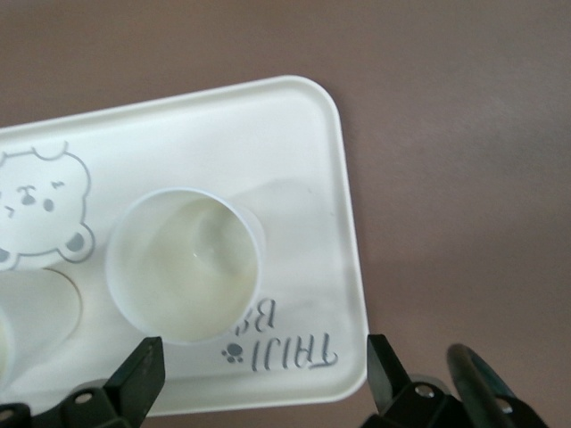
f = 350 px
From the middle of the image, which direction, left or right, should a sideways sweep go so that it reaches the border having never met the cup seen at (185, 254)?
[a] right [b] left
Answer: [a]
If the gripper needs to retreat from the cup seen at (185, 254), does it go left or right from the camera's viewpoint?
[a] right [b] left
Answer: [a]
